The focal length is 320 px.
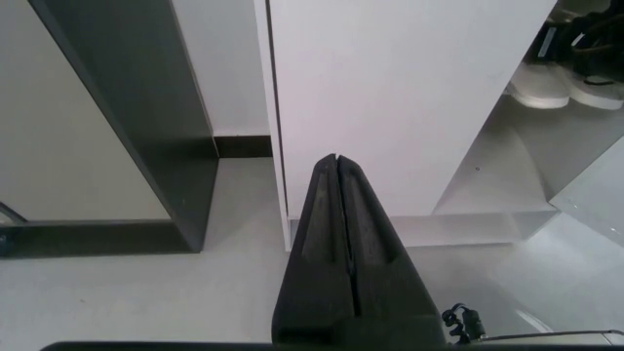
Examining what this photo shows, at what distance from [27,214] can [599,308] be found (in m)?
0.99

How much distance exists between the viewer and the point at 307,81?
0.34 metres

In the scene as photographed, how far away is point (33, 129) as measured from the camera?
0.36 meters

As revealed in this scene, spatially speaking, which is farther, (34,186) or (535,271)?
(535,271)

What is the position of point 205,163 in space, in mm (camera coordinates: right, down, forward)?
(-226, -35, 681)

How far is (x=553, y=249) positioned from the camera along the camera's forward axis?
64.2 centimetres

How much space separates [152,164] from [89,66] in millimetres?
157

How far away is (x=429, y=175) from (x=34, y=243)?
73.4 cm

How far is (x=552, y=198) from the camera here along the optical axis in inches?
20.80

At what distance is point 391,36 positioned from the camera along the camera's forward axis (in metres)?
0.30

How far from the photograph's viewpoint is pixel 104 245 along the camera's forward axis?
24.41 inches

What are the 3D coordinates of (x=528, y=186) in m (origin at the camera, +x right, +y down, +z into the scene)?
(0.382, 0.012, 0.558)

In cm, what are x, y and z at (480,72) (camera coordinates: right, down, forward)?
(17.5, -11.1, 32.9)

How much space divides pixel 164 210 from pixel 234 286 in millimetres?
195

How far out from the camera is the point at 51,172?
422 millimetres

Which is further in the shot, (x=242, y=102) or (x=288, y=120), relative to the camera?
(x=242, y=102)

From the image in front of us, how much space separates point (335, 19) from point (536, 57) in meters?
0.33

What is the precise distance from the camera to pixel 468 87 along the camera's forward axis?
343mm

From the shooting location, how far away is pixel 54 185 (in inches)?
17.46

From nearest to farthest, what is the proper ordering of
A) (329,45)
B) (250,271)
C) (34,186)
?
(329,45) → (34,186) → (250,271)

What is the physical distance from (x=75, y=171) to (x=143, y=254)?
259 millimetres

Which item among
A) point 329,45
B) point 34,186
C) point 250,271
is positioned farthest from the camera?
point 250,271

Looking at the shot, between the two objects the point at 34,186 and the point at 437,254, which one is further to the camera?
the point at 437,254
